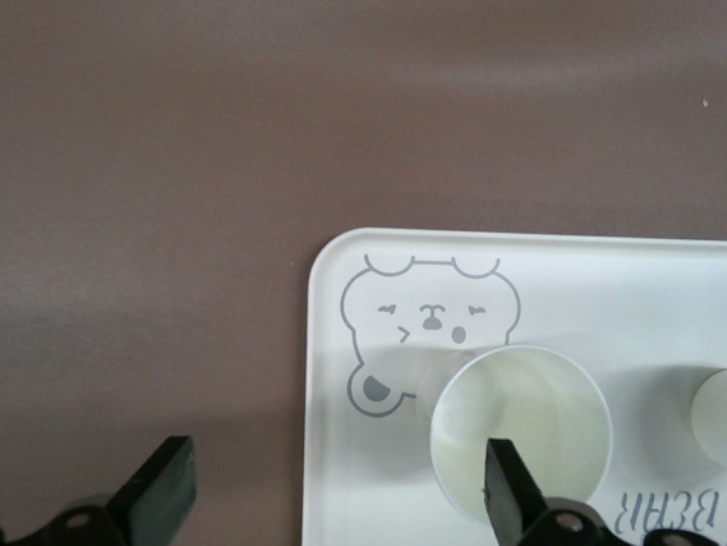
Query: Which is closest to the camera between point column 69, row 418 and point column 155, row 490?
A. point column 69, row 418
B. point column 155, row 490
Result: B
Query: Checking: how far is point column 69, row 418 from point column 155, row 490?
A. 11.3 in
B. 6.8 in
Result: B
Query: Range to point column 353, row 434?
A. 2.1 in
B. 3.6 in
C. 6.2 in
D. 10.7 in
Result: D
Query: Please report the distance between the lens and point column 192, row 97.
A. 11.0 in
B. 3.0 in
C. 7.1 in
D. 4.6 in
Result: A
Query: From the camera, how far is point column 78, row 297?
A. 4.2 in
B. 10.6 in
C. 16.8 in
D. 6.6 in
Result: B
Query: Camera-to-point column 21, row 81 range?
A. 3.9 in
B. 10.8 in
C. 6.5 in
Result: B
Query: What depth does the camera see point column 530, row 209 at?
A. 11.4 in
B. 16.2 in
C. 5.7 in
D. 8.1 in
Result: A
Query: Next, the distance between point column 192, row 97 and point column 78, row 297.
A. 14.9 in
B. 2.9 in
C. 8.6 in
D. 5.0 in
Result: D
